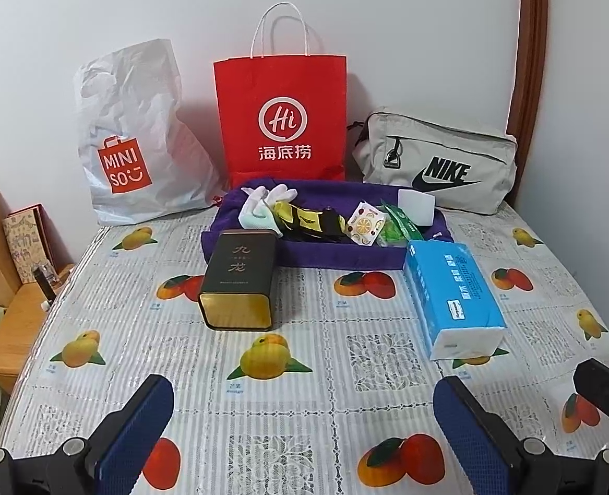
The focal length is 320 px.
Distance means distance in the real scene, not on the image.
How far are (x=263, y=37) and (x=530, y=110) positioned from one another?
0.67 meters

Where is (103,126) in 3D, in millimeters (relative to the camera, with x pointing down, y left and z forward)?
(-208, 323, 422)

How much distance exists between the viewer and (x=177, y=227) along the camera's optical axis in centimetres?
54.7

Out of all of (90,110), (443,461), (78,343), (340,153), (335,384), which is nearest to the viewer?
(443,461)

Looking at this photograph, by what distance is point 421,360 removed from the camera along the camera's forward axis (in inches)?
12.94

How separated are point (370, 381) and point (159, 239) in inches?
16.32

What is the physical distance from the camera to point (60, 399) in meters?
0.26

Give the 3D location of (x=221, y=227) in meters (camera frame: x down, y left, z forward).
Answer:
(-0.032, 0.127, 0.478)

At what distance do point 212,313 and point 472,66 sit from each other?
2.566 feet

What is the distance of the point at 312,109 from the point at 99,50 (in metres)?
0.50

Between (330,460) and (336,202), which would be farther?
(336,202)

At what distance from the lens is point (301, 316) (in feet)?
1.26

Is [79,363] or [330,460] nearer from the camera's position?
[330,460]

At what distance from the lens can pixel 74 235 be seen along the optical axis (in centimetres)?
73.1

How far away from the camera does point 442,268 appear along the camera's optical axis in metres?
0.37

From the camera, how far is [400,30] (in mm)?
567

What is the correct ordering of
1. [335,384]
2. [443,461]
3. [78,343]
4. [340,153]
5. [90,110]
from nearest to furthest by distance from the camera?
[443,461] < [335,384] < [78,343] < [90,110] < [340,153]

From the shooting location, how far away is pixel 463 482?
0.681ft

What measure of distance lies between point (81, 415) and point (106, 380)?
5.5cm

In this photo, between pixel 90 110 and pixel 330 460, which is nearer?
pixel 330 460

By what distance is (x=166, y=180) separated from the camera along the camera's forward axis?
0.51 m

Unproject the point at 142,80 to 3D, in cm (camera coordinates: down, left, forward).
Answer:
(-26.9, 24.7, 40.5)

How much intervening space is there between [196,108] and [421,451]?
71.2 centimetres
